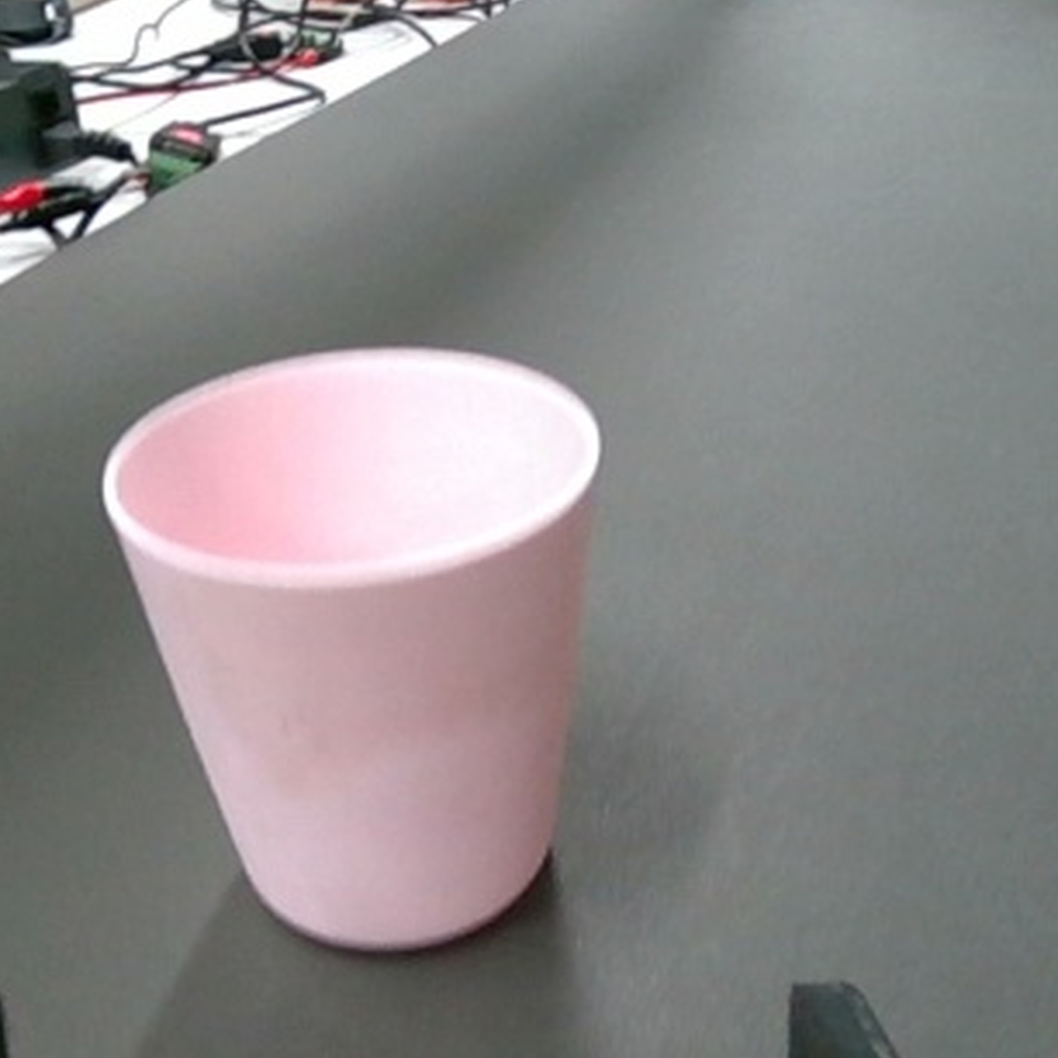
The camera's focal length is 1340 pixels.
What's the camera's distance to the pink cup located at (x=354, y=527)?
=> 9.5 inches
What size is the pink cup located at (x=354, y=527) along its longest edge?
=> 4.0 inches
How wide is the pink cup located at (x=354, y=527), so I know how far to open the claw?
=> 2.6 inches
